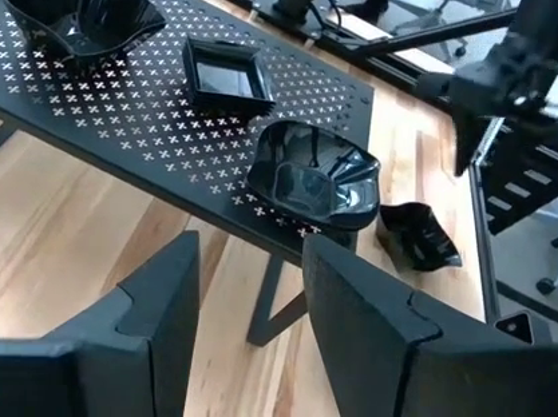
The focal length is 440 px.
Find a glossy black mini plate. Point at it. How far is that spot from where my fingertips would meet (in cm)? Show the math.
Where the fingertips would meet: pixel (259, 256), depth ≈ 11.0 cm
Glossy black mini plate: pixel (313, 174), depth ≈ 30.0 cm
Forward = object depth - fingertip depth = 30.0 - 11.0 = 19.0 cm
Right of the fingertips ≈ 5.5 cm
Down from the fingertips ≈ -2.3 cm
Total distance = √(forward² + right² + down²) = √(19.0² + 5.5² + (-2.3)²) = 19.9 cm
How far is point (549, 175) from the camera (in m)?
0.771
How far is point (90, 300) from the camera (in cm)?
36.6
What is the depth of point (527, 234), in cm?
213.2
